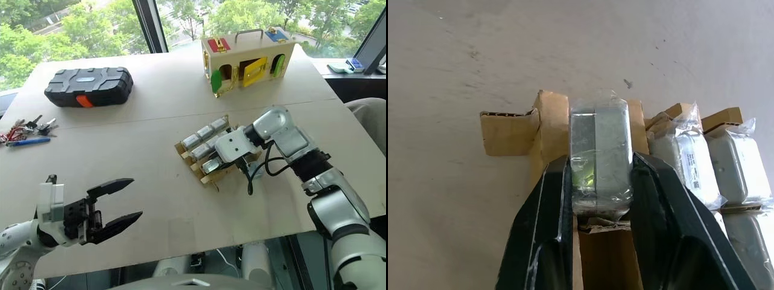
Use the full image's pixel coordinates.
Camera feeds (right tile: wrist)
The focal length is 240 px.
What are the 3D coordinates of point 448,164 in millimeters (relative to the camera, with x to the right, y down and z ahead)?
(-66, 10, 121)

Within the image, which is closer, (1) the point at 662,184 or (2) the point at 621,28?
(1) the point at 662,184

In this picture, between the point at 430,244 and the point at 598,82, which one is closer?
the point at 430,244

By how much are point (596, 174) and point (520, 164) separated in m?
0.062

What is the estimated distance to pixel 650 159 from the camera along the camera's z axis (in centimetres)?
8.5

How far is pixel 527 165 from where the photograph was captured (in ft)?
0.438

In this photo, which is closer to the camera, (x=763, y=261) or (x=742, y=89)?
(x=763, y=261)

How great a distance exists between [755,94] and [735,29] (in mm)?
76

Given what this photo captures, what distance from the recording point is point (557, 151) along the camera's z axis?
0.113m

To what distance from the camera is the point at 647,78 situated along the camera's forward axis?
0.189 m

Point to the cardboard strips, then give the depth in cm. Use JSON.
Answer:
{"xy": [509, 130], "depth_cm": 11.3}

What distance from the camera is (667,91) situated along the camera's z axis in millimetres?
191

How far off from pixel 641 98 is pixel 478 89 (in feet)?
0.374

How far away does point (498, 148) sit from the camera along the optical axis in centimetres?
12.1

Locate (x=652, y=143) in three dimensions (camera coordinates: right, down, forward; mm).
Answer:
(39, 0, 124)

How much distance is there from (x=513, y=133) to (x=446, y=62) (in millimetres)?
72

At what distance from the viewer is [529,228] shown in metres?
0.061

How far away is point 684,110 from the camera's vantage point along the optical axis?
13.6 centimetres
